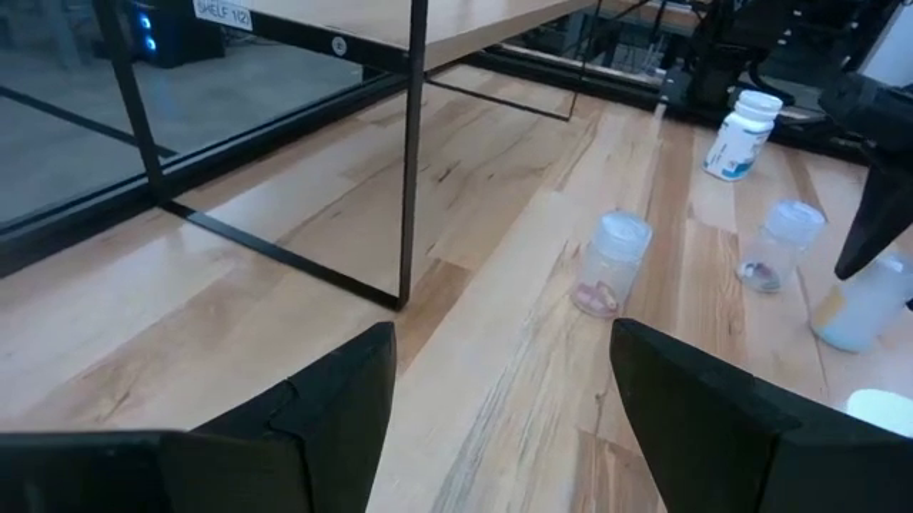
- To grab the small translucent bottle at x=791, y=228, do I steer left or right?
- Right
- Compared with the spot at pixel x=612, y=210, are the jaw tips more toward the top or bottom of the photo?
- Bottom
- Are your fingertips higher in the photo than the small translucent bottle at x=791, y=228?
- No
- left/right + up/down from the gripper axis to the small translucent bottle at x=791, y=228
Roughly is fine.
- Right: 215 millimetres, down: 30 millimetres
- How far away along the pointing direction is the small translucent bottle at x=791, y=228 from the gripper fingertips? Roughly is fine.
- Roughly 206 millimetres
